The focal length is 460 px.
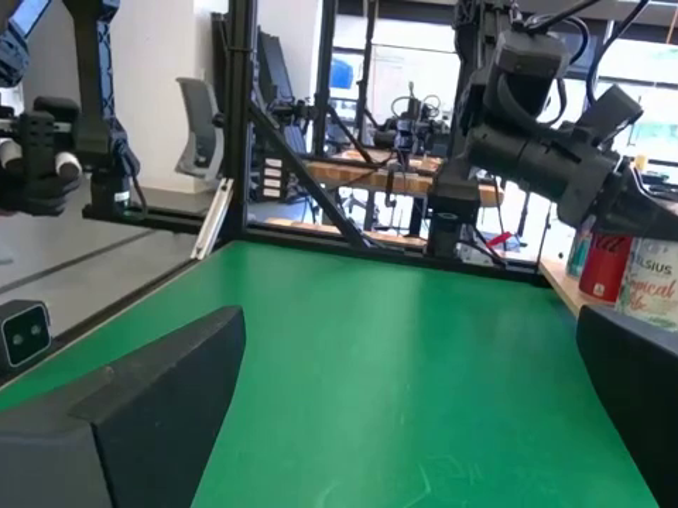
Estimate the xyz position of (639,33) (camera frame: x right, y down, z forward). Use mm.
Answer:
(2477, -1829, 3556)

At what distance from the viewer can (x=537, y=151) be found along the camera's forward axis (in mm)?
393

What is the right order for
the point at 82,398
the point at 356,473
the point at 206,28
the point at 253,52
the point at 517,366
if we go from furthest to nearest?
the point at 206,28
the point at 253,52
the point at 517,366
the point at 356,473
the point at 82,398

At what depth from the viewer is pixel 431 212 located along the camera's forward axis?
76.6cm

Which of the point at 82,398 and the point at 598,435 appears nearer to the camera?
the point at 82,398

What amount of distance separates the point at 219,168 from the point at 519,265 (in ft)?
1.84

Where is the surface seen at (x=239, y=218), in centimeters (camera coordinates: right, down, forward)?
(-17.8, -6.5, 85.2)

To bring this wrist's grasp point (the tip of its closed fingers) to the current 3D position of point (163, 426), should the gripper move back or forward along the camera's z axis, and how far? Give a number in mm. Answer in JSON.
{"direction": "back", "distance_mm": 34}

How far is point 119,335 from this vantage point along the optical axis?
1.693ft

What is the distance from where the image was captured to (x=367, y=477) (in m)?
0.33

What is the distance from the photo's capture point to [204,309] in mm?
590

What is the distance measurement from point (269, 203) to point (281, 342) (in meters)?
0.48

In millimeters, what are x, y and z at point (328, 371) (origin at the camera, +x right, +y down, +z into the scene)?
(-10, 120, 470)

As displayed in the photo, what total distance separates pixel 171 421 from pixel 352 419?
342 millimetres

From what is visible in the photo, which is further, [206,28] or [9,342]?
[206,28]

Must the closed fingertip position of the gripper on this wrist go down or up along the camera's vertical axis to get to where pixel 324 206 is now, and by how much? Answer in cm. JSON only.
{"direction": "up", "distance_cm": 10.5}

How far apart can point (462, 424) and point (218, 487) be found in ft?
0.68

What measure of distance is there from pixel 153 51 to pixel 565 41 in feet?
12.26

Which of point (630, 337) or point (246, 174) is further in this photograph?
point (246, 174)

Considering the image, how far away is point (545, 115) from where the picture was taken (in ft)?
1.33

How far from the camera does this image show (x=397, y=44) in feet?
11.39

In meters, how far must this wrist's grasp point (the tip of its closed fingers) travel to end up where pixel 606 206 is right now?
0.31

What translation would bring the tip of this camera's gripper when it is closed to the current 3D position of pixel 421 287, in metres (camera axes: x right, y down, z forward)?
(0.112, 0.034, 0.616)

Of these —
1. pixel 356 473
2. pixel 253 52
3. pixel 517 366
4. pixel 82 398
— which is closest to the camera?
pixel 82 398

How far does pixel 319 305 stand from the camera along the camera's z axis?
62.6 centimetres

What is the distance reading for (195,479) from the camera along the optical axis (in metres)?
0.09

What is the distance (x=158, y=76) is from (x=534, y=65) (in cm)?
371.8
